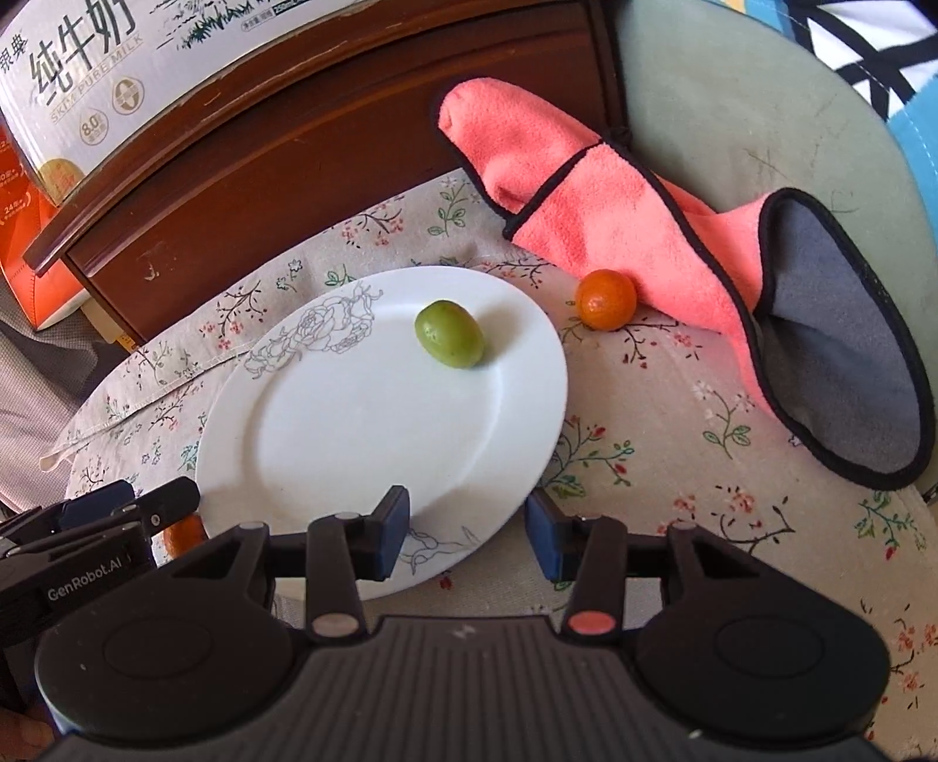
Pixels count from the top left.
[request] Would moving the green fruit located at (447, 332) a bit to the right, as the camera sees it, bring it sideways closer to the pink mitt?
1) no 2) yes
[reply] 2) yes
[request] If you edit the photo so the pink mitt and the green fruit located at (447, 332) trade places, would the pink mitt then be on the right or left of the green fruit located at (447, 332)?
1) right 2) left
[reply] 2) left
